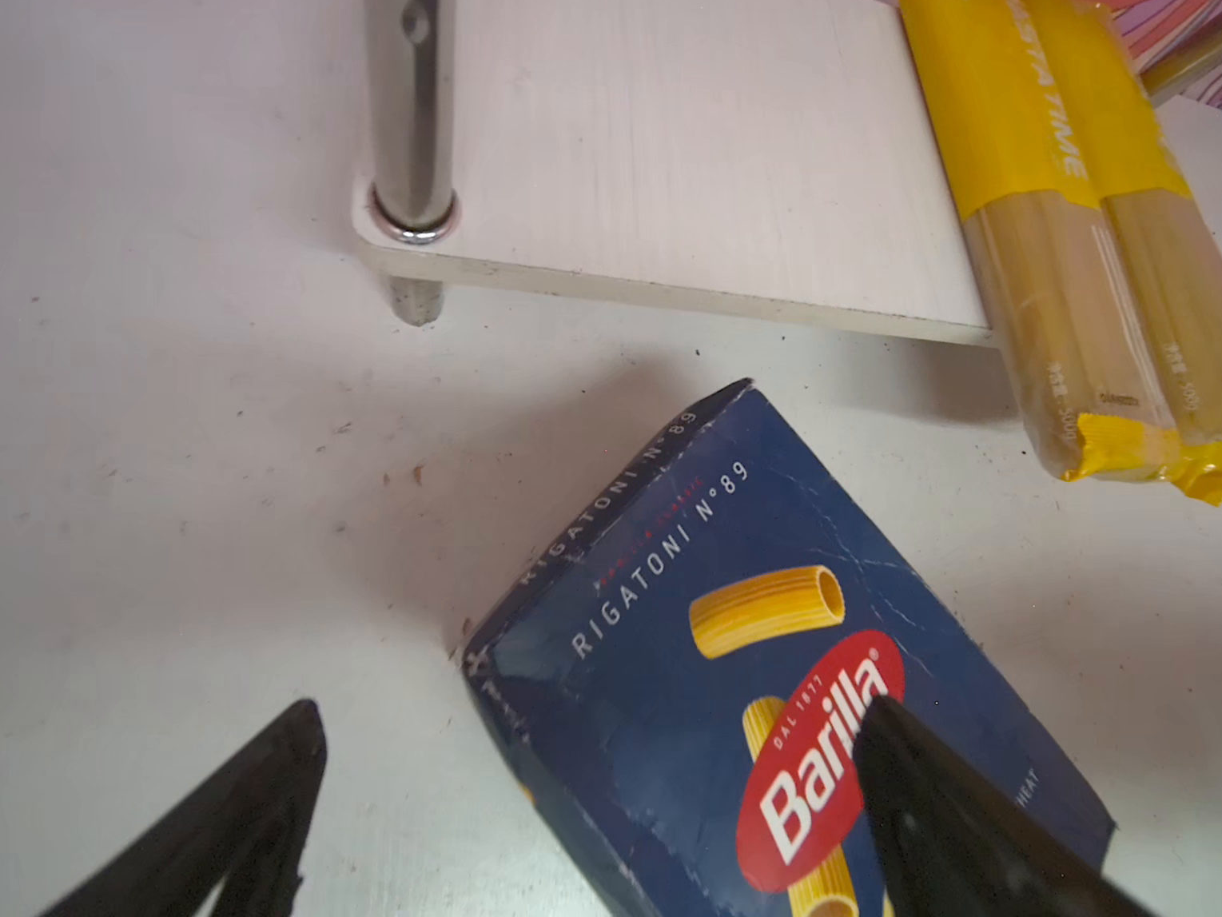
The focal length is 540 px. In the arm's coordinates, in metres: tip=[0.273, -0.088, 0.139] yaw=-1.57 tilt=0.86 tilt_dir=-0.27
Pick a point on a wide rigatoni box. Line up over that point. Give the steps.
Wide rigatoni box: pixel (680, 662)
Spot straight below the gripper: (514, 702)
Offset right in the image ≈ 0.053 m
Offset up in the image ≈ 0.009 m
Image right, in the arm's axes = (cos(yaw), sin(yaw)) = (cos(-1.57), sin(-1.57)) = (0.001, -1.000)
Image up, in the arm's axes = (-sin(yaw), cos(yaw)) = (1.000, 0.001)
Move = offset right · image right + offset up · image up = 0.053 · (0.001, -1.000) + 0.009 · (1.000, 0.001) = (0.009, -0.053) m
Target = tip + move = (0.273, -0.088) + (0.009, -0.053) = (0.282, -0.141) m
Length of the move = √(0.009² + (-0.053)²) = 0.054 m
Lined up to begin with (within 0.02 m)? 0.054 ≥ 0.02, so no
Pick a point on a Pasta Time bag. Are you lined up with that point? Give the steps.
Pasta Time bag: pixel (1032, 219)
Spot straight below the gripper: (514, 702)
Offset right in the image ≈ 0.234 m
Offset up in the image ≈ 0.189 m
Image right, in the arm's axes = (cos(yaw), sin(yaw)) = (cos(-1.57), sin(-1.57)) = (0.001, -1.000)
Image up, in the arm's axes = (-sin(yaw), cos(yaw)) = (1.000, 0.001)
Move = offset right · image right + offset up · image up = 0.234 · (0.001, -1.000) + 0.189 · (1.000, 0.001) = (0.189, -0.234) m
Target = tip + move = (0.273, -0.088) + (0.189, -0.234) = (0.462, -0.322) m
Length of the move = √(0.189² + (-0.234)²) = 0.301 m
Lined up (within 0.02 m)? 0.301 ≥ 0.02, so no
